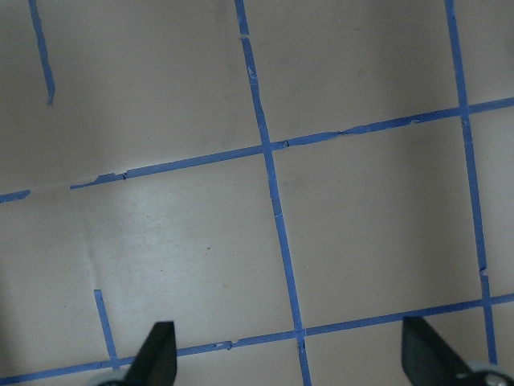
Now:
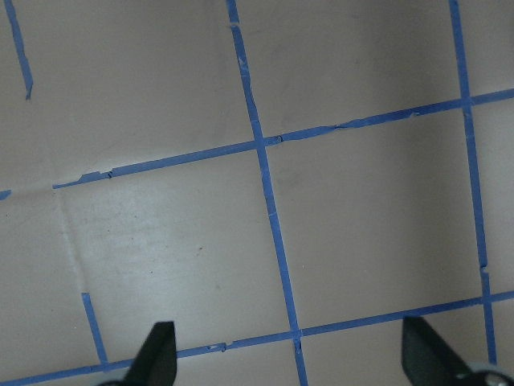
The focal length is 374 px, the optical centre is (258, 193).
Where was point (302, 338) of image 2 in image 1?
[306, 337]
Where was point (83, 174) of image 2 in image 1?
[99, 175]
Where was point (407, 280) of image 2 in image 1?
[408, 281]
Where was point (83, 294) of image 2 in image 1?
[95, 291]
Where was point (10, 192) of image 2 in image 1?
[29, 192]
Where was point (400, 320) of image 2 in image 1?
[401, 320]
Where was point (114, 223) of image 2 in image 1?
[127, 222]
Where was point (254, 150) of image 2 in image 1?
[262, 154]
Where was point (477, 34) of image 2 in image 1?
[474, 47]
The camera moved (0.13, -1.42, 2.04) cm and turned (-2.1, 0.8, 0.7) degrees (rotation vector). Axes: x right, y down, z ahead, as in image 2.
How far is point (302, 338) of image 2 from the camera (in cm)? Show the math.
Match in image 1: (306, 337)
Lens distortion: small
Corrected for the turn = (306, 337) rotated by (2.1, -0.8, -0.7) degrees = (302, 321)
Parallax in y = 321 - 338 = -17 px
Pixels from centre = 321 - 193 = 128 px
Depth = (focal length × move down - pixels from centre × move ahead) / parallax = (374 × (-1.42) - 128 × 2.04) / (-17) = (-531.08 - 261.12) / (-17) = -792.2 / (-17) = 46.6 cm
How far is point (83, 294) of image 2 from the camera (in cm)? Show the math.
Match in image 1: (95, 291)
Lens distortion: small
Corrected for the turn = (95, 291) rotated by (2.1, -0.8, -0.7) degrees = (91, 279)
Parallax in y = 279 - 294 = -15 px
Pixels from centre = 279 - 193 = 86 px
Depth = (focal length × move down - pixels from centre × move ahead) / parallax = (374 × (-1.42) - 86 × 2.04) / (-15) = (-531.08 - 175.44) / (-15) = -706.52 / (-15) = 47.1 cm
